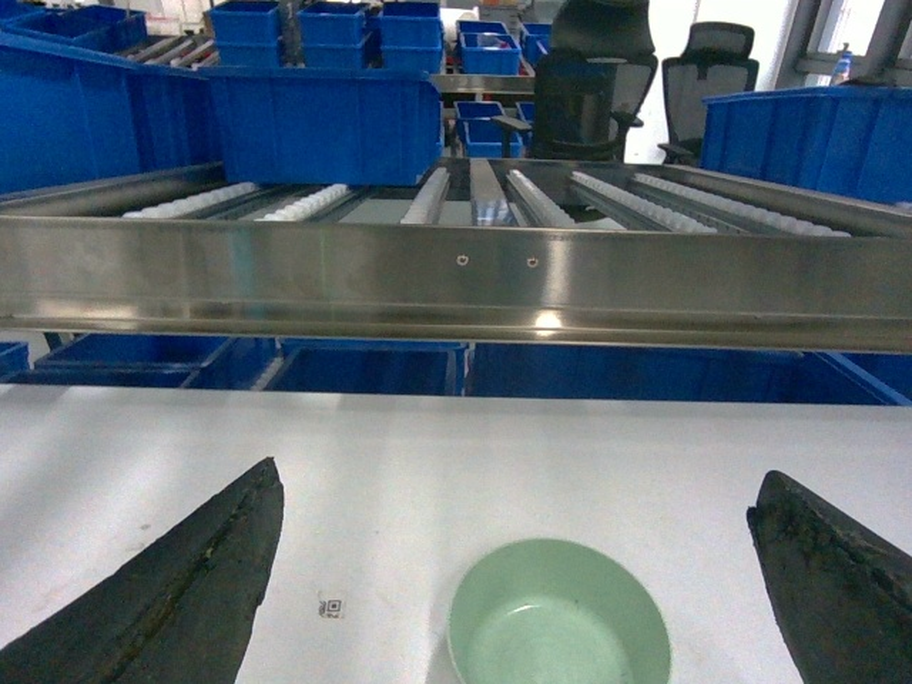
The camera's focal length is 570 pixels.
What's the depth of the green bowl seen at (559,627) in this frame in inches? Return JSON. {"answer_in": 13.9}
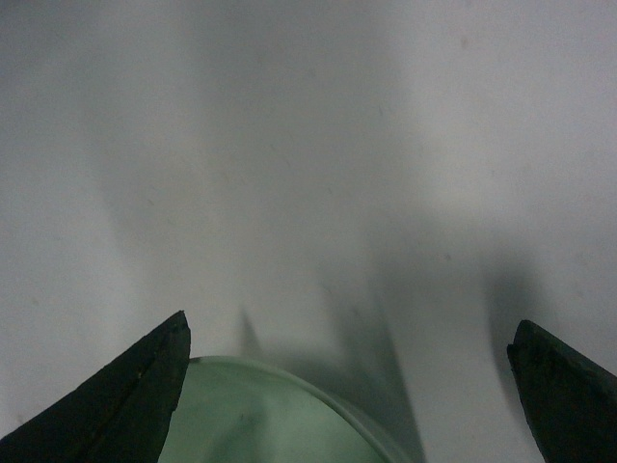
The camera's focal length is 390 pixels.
What's the depth of the green bowl seen at (261,416) in this frame in inches? Return JSON. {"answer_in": 5.5}
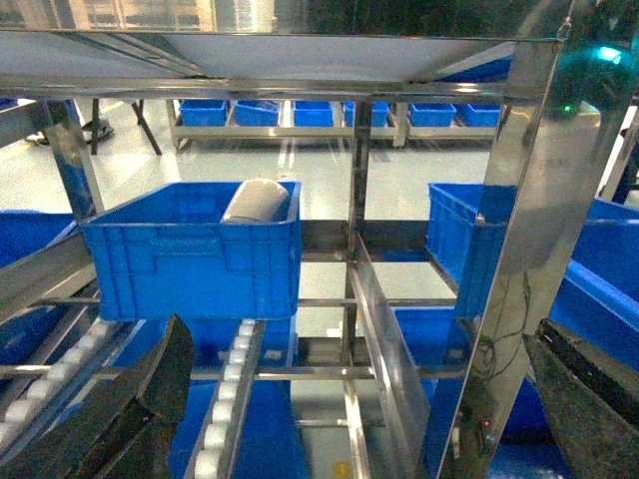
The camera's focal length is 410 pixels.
What's the depth of the steel post seen at (513,230) in this frame in inches? Return JSON. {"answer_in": 7.8}
